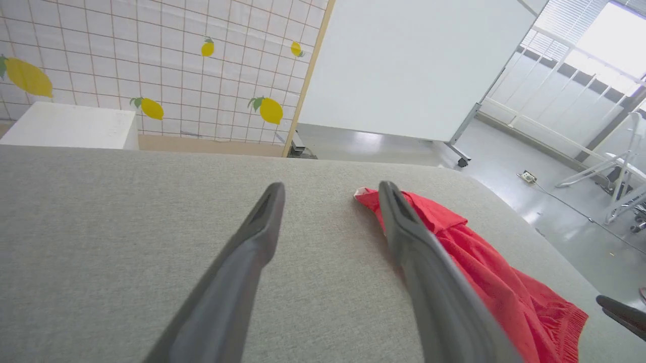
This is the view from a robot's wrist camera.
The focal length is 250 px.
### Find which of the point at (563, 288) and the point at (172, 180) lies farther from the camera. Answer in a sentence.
Of the point at (563, 288) and the point at (172, 180), the more remote from the camera is the point at (563, 288).

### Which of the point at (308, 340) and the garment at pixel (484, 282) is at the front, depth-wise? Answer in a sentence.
Checking the point at (308, 340) against the garment at pixel (484, 282), the one with less depth is the point at (308, 340).

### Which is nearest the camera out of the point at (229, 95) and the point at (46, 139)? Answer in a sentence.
In this photo, of the point at (229, 95) and the point at (46, 139), the one closer to the camera is the point at (46, 139).

